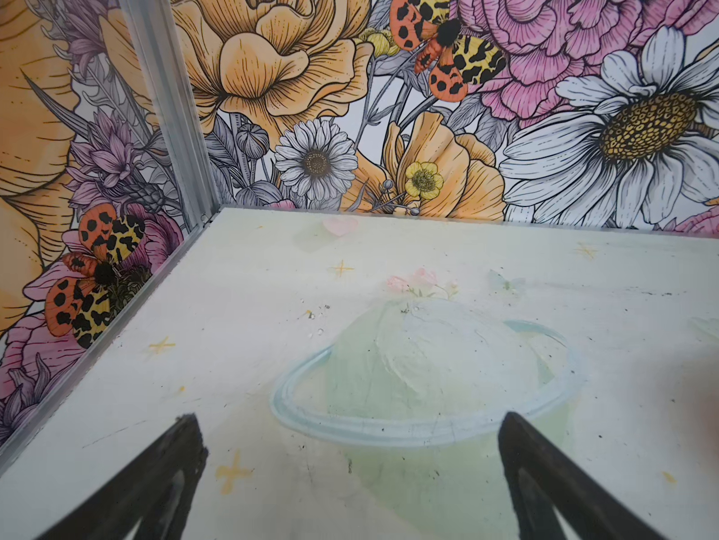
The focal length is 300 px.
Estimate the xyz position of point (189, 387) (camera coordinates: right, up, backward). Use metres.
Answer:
(-0.142, -0.091, -0.252)

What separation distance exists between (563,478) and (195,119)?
0.525 meters

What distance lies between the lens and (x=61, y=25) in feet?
0.889

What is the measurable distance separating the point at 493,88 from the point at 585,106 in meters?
0.123

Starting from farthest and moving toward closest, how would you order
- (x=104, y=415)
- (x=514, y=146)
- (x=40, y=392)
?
(x=514, y=146) → (x=40, y=392) → (x=104, y=415)

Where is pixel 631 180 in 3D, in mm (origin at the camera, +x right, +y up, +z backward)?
(395, 122, -444)

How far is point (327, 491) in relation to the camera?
0.662 feet

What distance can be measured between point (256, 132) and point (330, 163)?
0.383ft

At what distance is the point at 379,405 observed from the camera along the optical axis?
24.6 centimetres

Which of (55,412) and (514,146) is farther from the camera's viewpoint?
(514,146)

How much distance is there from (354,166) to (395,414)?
0.340 meters

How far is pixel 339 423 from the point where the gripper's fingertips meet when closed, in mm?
152

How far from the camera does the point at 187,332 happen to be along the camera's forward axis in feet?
0.967

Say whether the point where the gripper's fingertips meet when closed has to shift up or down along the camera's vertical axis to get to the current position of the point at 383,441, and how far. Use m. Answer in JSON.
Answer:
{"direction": "down", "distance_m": 0.069}

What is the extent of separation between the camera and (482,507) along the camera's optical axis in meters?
0.198

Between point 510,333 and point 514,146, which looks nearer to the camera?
point 510,333

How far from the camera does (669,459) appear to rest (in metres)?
0.224

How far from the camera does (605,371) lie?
276 millimetres

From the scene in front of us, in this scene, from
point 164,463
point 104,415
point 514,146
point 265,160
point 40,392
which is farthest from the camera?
point 265,160

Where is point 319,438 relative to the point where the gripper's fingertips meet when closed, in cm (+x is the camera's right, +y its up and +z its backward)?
(-2.7, -6.7, -13.0)

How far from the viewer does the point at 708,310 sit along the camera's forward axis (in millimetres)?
340

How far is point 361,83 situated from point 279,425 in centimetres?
38.6

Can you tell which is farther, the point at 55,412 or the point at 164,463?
the point at 55,412

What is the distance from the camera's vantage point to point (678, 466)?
22.1cm

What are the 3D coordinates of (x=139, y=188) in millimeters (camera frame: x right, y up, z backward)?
(-283, 98, -380)

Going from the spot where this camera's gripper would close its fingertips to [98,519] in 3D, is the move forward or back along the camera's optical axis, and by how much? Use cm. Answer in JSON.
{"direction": "back", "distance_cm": 3.5}

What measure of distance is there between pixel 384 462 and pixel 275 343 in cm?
13.6
